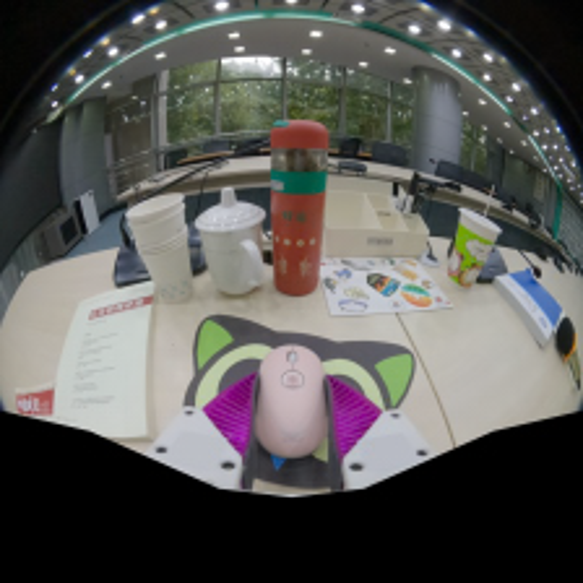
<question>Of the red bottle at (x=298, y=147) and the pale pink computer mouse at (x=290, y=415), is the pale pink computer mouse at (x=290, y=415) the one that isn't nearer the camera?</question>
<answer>no</answer>
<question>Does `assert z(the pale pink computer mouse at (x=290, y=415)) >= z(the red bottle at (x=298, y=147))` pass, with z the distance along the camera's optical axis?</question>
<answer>no</answer>
